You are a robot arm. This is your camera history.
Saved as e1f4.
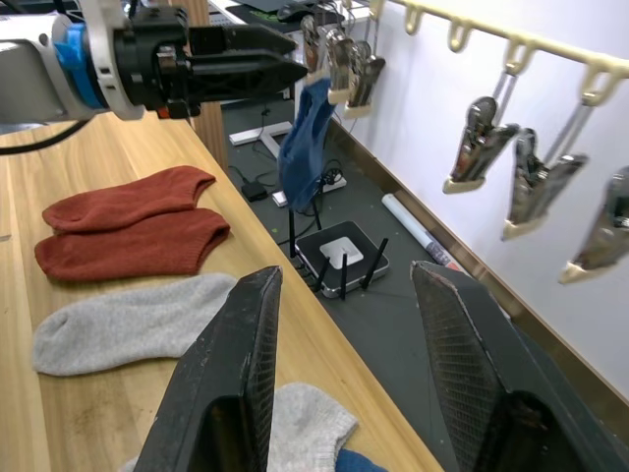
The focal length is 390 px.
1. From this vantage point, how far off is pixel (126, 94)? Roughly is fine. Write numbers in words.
Twenty-four centimetres
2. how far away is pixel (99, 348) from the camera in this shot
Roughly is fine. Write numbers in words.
Thirty-three centimetres
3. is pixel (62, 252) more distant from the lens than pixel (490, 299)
Yes
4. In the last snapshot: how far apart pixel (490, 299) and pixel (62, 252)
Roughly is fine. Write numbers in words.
Forty-three centimetres
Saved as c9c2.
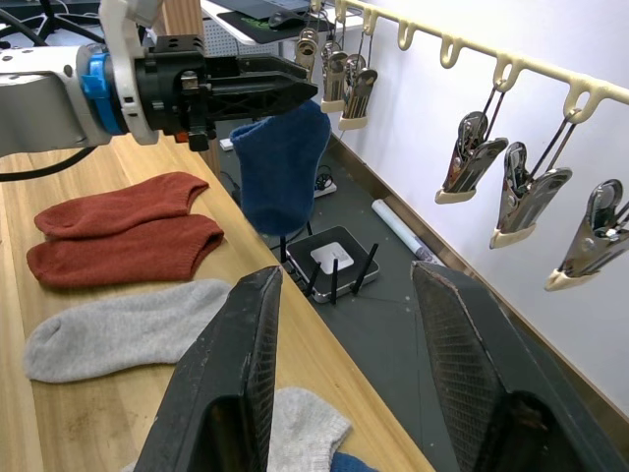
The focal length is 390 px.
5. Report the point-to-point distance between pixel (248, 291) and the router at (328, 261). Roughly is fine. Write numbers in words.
One hundred sixteen centimetres
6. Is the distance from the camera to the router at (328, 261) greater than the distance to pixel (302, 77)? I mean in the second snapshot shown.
Yes
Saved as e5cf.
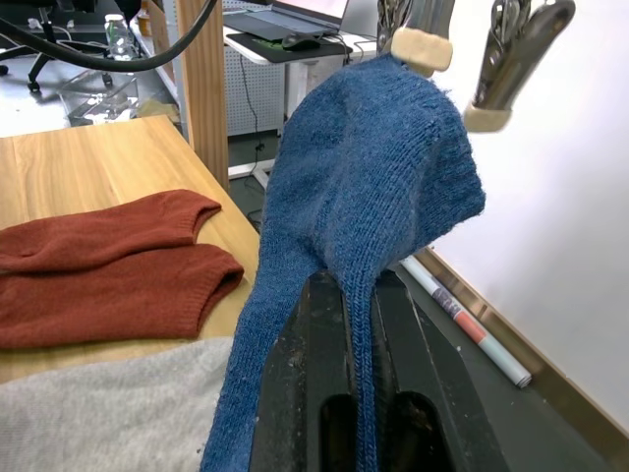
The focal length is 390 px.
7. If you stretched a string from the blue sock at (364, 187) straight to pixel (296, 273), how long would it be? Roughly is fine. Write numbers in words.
Three centimetres
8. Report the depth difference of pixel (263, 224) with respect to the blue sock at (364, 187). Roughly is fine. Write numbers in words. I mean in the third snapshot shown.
Five centimetres
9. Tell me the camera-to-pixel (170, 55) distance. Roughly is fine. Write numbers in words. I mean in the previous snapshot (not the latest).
Twenty-three centimetres
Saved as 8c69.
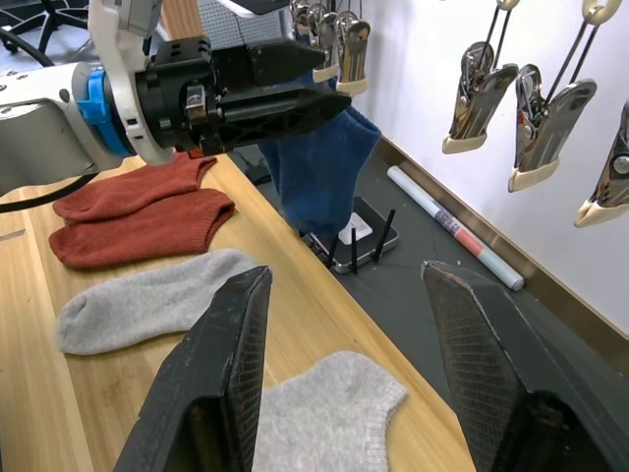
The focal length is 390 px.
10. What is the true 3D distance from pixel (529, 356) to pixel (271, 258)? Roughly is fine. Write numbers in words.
Thirty-five centimetres
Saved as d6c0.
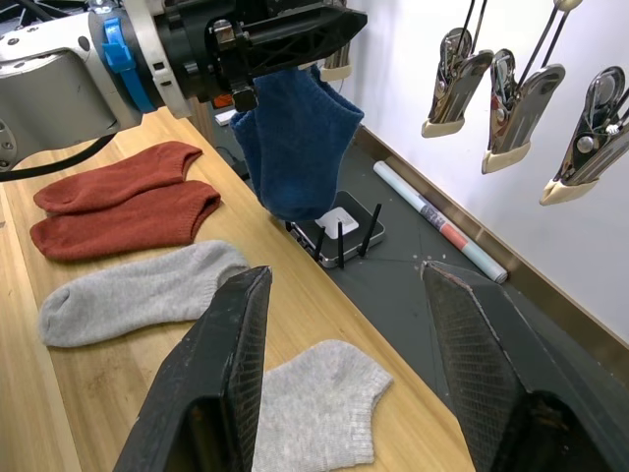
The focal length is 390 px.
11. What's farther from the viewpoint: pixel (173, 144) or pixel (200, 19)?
Pixel (173, 144)
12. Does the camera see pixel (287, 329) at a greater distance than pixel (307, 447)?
Yes
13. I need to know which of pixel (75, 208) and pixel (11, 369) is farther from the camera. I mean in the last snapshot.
Pixel (75, 208)
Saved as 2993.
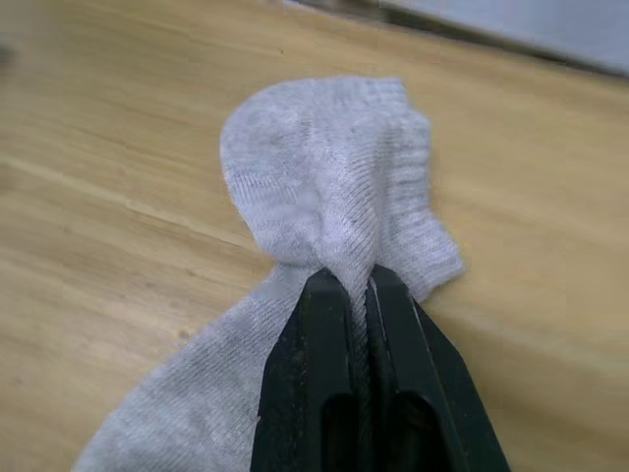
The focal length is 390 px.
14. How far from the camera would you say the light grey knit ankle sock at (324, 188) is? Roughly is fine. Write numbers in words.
Ten centimetres
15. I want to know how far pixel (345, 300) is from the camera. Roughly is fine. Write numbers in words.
Eight centimetres
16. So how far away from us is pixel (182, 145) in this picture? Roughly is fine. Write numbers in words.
Thirteen centimetres
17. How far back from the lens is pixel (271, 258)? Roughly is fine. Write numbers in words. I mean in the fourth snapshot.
Forty-one centimetres
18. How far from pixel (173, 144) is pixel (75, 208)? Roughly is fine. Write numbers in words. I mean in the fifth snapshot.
Fifteen centimetres
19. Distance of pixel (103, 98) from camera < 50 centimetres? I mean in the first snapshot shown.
Yes
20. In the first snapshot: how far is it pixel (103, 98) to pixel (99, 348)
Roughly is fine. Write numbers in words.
Twenty-one centimetres
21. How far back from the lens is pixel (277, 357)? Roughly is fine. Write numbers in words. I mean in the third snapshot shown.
Seven centimetres
